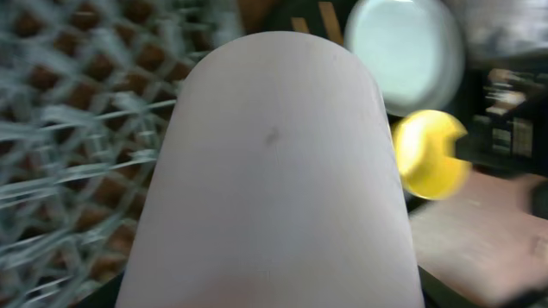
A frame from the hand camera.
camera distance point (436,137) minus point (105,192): 10.3 centimeters.
